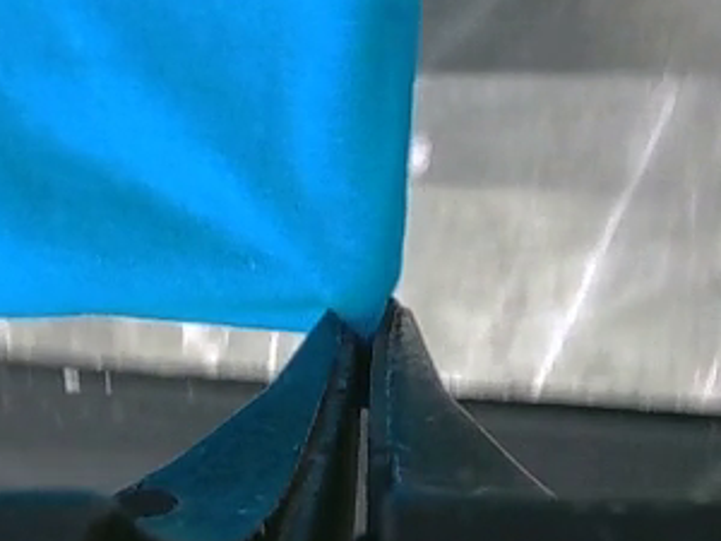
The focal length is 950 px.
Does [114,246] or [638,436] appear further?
[638,436]

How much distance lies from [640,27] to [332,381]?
10.3 cm

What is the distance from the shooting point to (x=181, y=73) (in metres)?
0.17

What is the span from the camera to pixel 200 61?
173 mm

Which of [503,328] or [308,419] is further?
[503,328]

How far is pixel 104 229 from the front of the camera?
0.638 feet

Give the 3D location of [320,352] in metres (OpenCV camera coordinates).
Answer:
(-0.005, 0.010, 0.122)

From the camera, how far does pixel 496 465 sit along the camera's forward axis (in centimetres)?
8.7

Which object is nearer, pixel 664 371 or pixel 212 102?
pixel 212 102

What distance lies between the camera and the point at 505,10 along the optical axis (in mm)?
180

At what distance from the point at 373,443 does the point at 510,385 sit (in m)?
0.16

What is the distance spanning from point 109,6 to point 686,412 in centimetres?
16.3

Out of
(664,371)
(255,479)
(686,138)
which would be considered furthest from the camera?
(664,371)

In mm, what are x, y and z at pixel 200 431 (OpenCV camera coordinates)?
(-48, 49, 295)

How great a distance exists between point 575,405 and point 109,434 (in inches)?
6.01

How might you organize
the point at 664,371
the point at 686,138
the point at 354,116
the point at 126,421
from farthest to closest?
the point at 126,421, the point at 664,371, the point at 686,138, the point at 354,116

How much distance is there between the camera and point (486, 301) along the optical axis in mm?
229

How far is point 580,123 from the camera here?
19.1 centimetres

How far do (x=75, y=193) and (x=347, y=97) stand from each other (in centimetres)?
6.5

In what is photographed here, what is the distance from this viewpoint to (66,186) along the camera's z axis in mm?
193

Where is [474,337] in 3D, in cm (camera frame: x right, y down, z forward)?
(2.9, 1.7, 23.8)

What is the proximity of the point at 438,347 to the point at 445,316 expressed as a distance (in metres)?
0.01

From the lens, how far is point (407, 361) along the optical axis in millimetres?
118
